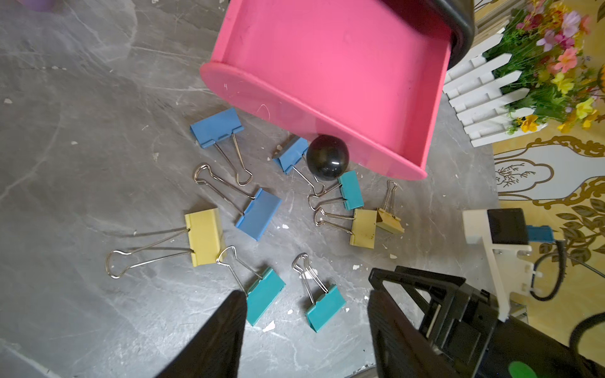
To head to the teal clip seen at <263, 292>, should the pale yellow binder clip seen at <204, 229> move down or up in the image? down
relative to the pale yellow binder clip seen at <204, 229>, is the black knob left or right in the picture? right
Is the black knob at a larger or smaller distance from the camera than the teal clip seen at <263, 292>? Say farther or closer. closer
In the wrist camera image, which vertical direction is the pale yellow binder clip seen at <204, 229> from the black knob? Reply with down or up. down
